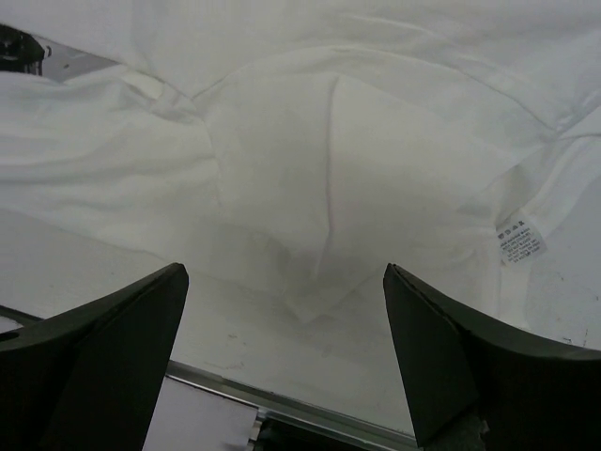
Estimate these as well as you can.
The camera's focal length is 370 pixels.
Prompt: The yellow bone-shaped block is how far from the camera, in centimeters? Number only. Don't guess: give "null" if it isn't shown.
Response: null

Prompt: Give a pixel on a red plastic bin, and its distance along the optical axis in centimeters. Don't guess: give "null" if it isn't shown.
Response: null

Prompt: what depth is the care label at
(in centimeters) Number only. Don't guess: give "null" if it isn't shown.
Response: 24.1

